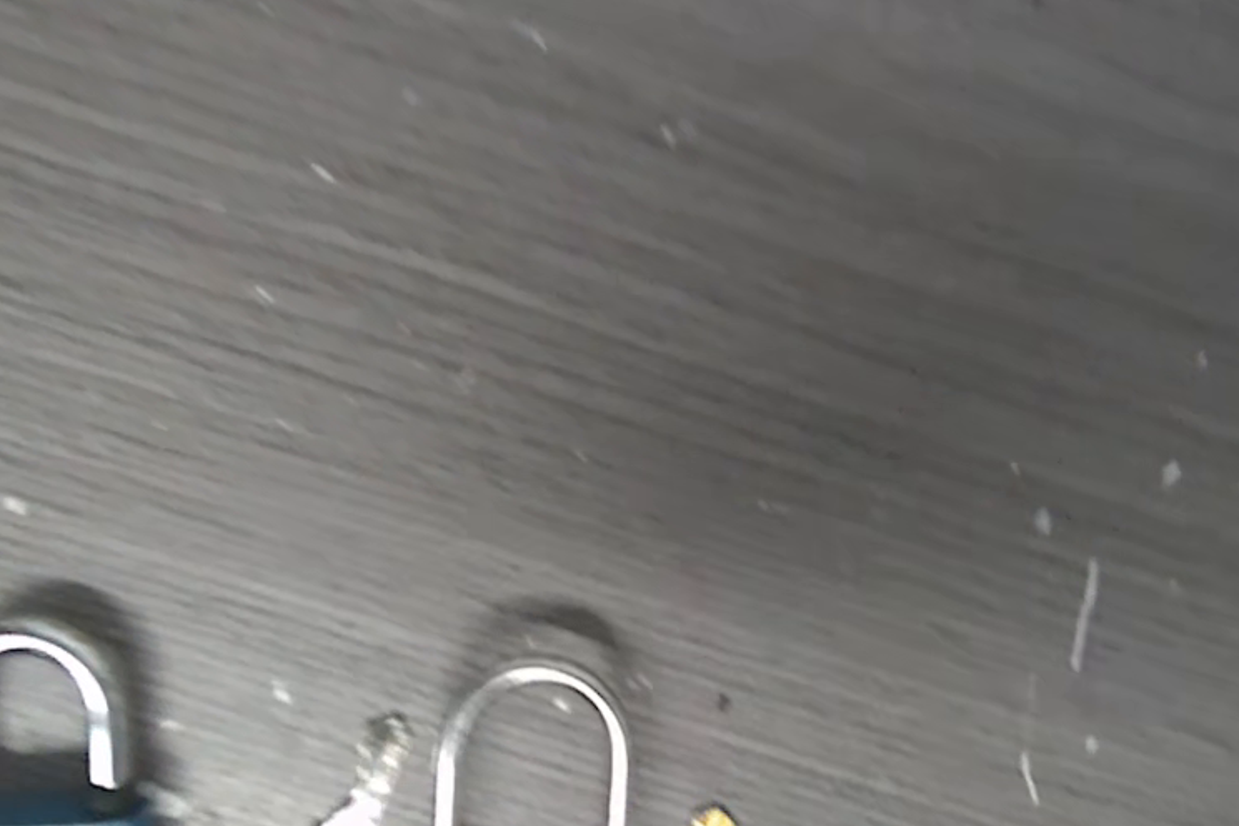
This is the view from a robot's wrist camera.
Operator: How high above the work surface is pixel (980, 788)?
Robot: Its height is 0 millimetres.
